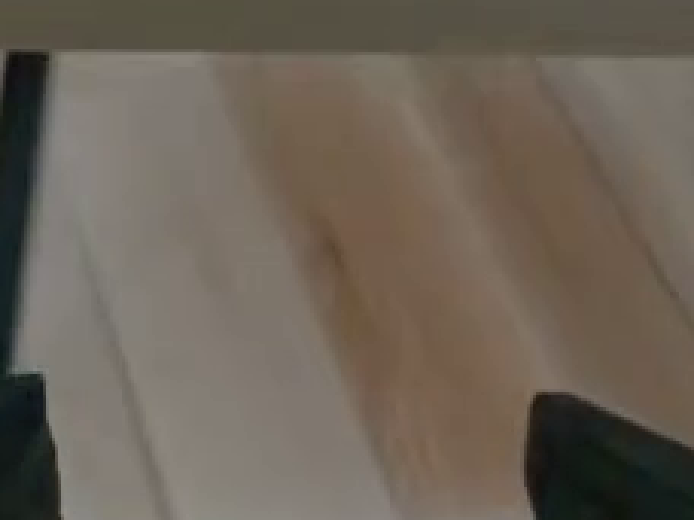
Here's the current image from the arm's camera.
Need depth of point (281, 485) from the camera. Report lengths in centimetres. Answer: 20.7 cm
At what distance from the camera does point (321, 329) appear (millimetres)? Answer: 223 mm
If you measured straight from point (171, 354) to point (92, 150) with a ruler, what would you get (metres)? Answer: 0.057 m
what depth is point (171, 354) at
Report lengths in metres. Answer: 0.217 m
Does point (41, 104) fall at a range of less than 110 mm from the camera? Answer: no
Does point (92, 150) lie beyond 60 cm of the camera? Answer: no
